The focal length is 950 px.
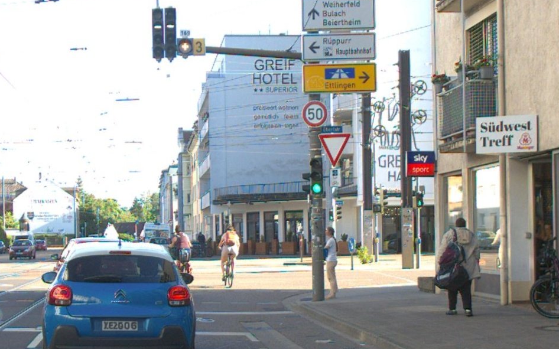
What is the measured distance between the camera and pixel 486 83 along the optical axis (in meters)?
18.3

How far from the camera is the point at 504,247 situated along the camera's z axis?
1792 centimetres

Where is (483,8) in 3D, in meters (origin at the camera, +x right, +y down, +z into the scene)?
(3.99, -3.11, 19.41)

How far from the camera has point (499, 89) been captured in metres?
18.3

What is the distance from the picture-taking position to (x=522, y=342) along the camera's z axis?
486 inches

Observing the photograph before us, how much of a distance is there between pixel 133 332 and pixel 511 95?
10.4 meters

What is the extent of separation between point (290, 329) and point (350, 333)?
1355 millimetres

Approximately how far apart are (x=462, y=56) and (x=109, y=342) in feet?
42.4

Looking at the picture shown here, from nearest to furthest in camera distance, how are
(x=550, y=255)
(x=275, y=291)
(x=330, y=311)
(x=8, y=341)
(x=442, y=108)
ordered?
(x=8, y=341)
(x=550, y=255)
(x=330, y=311)
(x=442, y=108)
(x=275, y=291)

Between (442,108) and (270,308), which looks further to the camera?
(270,308)

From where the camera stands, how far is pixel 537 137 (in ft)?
54.6

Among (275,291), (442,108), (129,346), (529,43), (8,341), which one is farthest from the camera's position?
(275,291)

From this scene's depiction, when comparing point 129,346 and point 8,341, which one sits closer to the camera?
point 129,346

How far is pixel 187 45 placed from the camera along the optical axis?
2186cm

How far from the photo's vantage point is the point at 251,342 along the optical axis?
14624mm

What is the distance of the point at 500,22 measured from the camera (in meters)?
18.2

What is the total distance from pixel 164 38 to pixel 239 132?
168 ft

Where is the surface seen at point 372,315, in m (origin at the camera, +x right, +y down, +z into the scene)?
(1.62, 2.36, 16.85)

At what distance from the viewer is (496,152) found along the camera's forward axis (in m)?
16.9

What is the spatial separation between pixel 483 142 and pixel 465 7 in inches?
112

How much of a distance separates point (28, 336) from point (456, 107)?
945 cm

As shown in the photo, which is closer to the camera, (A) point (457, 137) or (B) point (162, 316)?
(B) point (162, 316)

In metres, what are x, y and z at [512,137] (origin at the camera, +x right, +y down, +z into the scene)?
(3.96, -0.59, 16.74)
